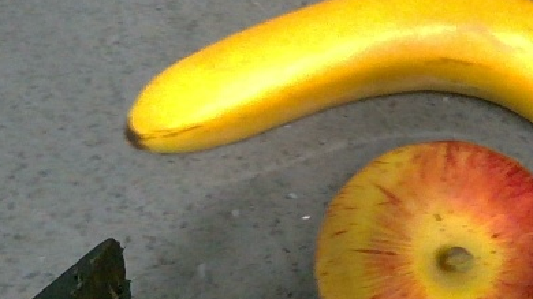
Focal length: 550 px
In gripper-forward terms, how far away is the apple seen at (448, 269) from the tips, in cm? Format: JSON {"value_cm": 2.1}
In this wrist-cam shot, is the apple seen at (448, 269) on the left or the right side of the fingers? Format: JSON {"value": "right"}
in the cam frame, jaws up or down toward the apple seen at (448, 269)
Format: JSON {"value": "down"}
